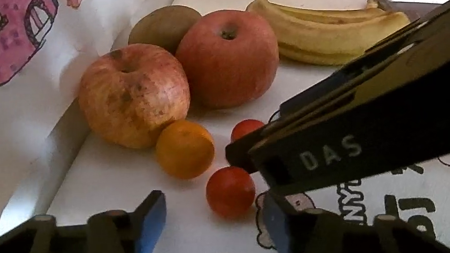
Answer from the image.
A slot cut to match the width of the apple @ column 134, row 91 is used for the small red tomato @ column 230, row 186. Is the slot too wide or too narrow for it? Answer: too wide
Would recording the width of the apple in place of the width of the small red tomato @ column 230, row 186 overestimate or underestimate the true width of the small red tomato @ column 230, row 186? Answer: overestimate
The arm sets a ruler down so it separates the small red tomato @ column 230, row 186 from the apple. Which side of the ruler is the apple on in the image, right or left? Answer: left
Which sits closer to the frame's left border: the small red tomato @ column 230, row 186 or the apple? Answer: the apple
